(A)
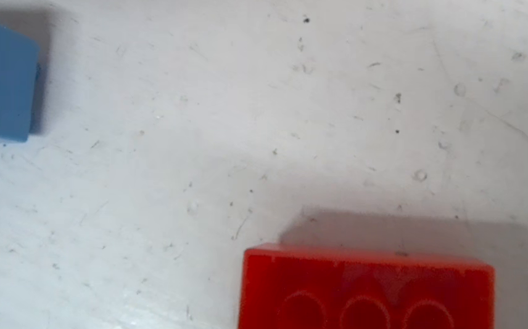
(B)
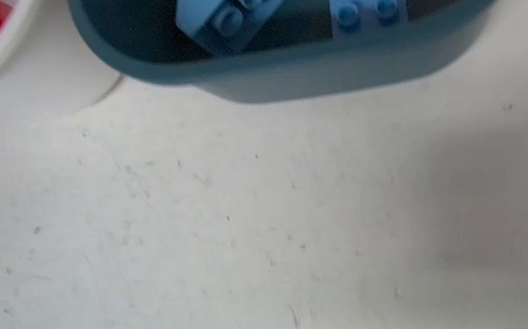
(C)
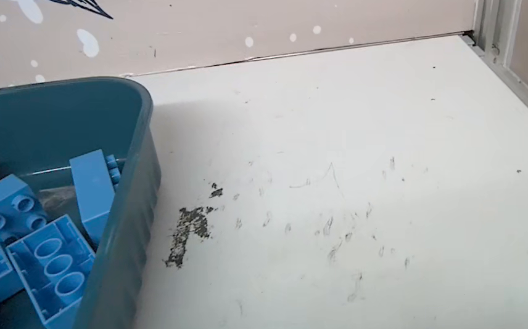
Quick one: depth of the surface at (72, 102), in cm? 32.5 centimeters.
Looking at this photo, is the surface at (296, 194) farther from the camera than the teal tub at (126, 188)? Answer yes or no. Yes.
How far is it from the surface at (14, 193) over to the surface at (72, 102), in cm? 6.8 centimeters.
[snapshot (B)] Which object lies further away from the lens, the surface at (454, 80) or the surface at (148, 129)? The surface at (148, 129).
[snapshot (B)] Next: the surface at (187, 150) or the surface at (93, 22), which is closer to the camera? The surface at (93, 22).
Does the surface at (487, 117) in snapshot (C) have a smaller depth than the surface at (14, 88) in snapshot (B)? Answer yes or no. No.
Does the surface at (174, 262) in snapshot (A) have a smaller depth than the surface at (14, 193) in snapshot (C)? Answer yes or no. Yes.
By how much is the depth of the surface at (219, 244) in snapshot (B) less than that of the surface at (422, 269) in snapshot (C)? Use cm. 3.4 centimeters.
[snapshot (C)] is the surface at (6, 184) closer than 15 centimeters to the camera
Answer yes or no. No.
